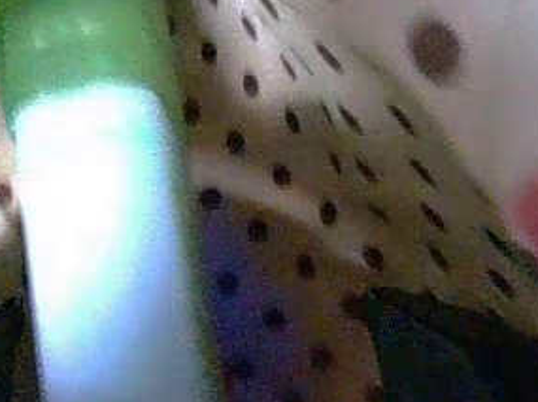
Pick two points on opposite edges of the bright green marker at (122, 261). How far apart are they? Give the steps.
Actual span ~ 2.0 cm
Opposite edges: (27, 275), (193, 252)
Span in pixels = sqrt((193 - 27)**2 + (275 - 252)**2) = 168 px
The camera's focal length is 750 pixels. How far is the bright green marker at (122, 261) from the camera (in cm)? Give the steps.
Depth = focal length * actual span / span in pixels = 750 * 2.0 / 168 = 8.9 cm
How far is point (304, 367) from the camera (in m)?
0.110
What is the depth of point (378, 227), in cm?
10.1
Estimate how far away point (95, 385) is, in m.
0.085
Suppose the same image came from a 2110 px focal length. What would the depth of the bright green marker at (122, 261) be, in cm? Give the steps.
Depth = focal length * actual span / span in pixels = 2110 * 2.0 / 168 = 25.1 cm
